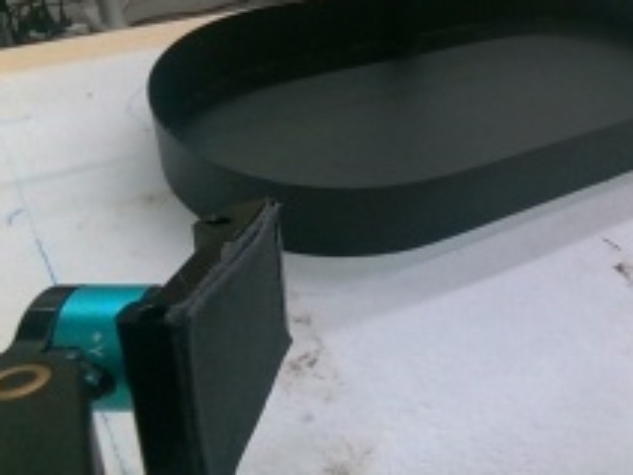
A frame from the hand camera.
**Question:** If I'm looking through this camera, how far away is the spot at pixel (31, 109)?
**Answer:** 0.312 metres

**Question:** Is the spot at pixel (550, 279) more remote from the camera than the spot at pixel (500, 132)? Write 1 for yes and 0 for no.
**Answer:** 0

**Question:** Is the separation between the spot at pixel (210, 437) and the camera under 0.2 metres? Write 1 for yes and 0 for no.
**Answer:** 1

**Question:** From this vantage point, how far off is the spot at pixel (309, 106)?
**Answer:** 0.310 metres

